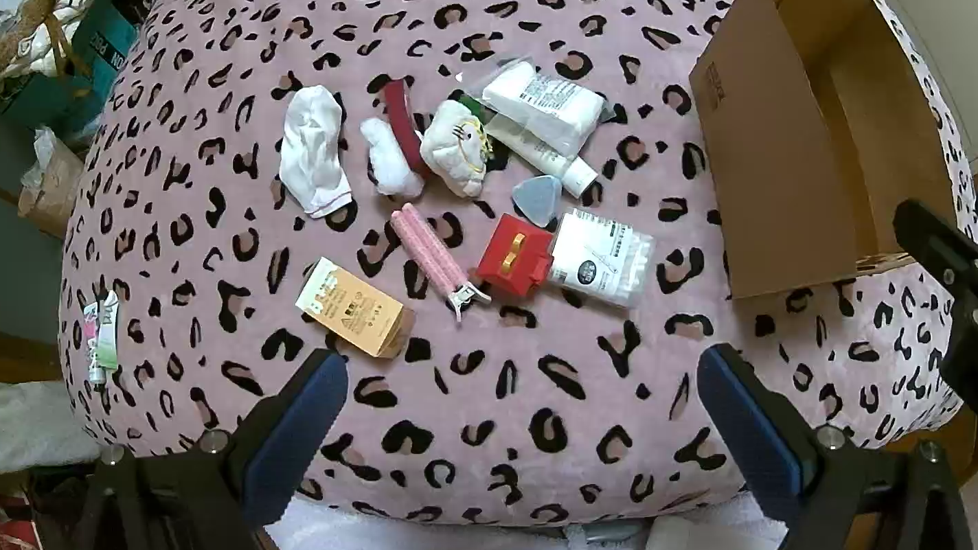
- Is the red box located at (514, 255) under 10 cm wide? Return a boolean.
- True
- Which way, right or left, should the white sock be shifted to be centred horizontally in the image?
- Right.
- When the orange carton located at (356, 310) is moved to the white sock, is the motion up or down in the image?
- Up.
- To reach the white sock, does the white tube need to go left or right, judging by the image?
- Left.
